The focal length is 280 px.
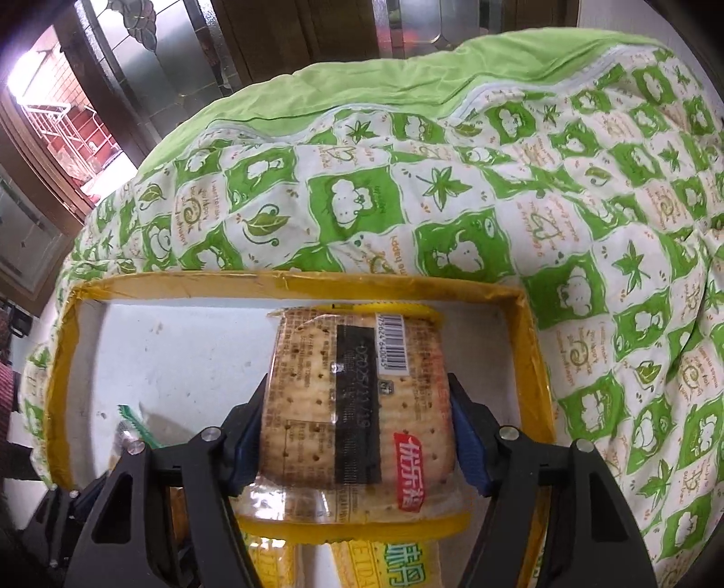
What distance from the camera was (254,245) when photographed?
129 mm

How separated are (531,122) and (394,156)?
155 mm

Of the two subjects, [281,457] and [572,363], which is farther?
[572,363]

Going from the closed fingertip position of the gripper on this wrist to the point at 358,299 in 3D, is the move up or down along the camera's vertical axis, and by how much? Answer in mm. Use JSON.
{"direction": "up", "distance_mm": 39}

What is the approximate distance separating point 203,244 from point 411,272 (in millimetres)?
115

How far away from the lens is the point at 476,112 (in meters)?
0.19

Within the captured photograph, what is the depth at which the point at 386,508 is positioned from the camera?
7.2 cm

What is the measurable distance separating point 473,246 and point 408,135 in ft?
0.42

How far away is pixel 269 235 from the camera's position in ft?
0.42

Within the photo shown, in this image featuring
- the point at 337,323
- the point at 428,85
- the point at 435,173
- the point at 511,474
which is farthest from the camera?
the point at 428,85

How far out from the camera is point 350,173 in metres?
0.13

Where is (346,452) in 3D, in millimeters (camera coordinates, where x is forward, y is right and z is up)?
(80, -4, -48)

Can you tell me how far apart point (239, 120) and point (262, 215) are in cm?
17.1

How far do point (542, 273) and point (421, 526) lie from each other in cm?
12.0

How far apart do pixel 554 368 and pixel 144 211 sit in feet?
0.91

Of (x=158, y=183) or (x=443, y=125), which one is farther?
(x=443, y=125)

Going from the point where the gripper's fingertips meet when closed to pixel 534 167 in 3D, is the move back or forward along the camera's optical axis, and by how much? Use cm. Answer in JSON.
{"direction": "forward", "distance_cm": 3.1}

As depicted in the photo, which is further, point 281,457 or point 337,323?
point 337,323

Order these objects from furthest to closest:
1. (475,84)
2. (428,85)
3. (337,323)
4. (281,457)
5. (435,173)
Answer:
(428,85) > (475,84) > (435,173) > (337,323) > (281,457)

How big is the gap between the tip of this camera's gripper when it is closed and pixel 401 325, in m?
0.04

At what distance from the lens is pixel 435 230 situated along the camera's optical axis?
0.12 m

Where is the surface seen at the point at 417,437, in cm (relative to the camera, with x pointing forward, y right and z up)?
(8.5, 2.0, -4.5)

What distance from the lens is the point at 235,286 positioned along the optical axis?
0.12m

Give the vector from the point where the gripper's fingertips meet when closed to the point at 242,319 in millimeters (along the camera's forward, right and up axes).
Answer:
(11, -64, 29)

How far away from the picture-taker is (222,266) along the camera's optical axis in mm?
141

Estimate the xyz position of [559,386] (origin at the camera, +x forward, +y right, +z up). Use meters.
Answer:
(0.117, 0.107, -0.044)

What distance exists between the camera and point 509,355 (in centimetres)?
12.0
